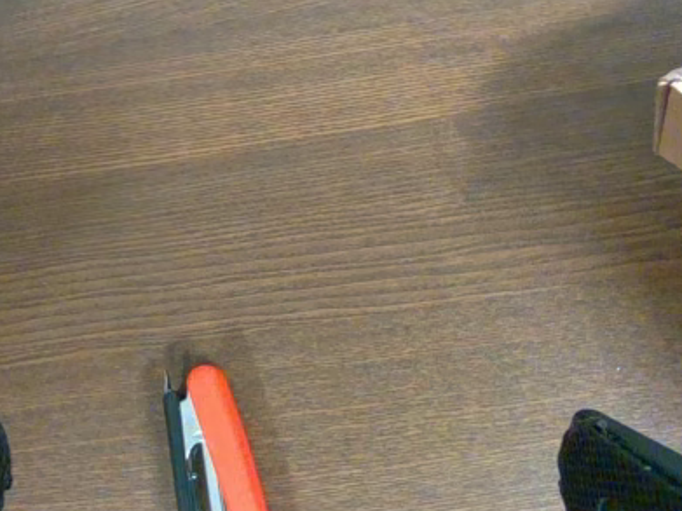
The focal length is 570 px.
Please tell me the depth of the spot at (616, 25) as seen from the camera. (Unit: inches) 13.2 inches
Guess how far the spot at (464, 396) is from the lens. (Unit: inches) 11.2 inches
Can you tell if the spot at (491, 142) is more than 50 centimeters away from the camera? No
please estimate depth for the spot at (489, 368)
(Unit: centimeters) 28.8 centimeters
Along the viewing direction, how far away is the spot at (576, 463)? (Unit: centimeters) 9.6 centimeters
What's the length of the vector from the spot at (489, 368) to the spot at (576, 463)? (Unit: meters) 0.196 meters
